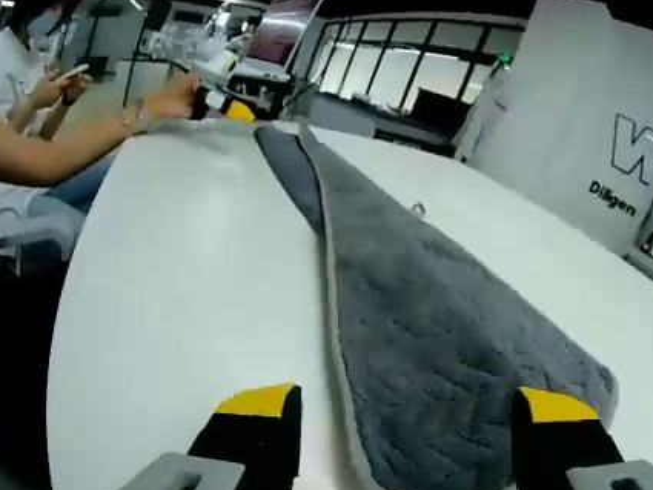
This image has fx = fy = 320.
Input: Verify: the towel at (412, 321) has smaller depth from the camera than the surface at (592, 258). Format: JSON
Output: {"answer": true}
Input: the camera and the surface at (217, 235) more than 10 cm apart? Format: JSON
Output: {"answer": true}
